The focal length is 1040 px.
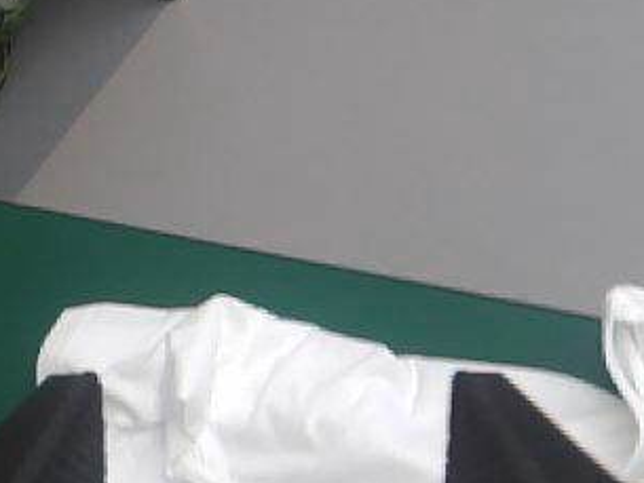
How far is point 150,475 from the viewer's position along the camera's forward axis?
0.610m

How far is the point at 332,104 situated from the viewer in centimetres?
202.2

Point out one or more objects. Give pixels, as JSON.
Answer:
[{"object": "folded band", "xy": [300, 431]}]

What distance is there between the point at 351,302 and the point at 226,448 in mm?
119

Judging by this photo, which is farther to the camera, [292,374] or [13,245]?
[13,245]

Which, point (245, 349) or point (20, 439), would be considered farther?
point (245, 349)

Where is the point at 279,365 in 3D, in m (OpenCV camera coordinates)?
(-0.025, 0.073, 0.616)

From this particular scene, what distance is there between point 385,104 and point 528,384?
1.436m

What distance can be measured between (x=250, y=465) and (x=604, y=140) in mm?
1268

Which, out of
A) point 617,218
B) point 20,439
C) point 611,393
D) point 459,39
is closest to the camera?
point 20,439

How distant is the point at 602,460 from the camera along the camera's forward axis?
21.01 inches

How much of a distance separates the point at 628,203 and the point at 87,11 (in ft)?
5.083

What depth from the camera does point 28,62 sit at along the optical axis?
2.540m

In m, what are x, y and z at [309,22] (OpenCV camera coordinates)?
(-0.027, -0.479, 2.249)

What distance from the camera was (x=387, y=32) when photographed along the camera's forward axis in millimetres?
2121

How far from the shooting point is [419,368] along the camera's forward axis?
596mm

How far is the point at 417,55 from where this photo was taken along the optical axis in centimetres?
203.6

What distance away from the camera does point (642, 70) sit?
180.2 centimetres
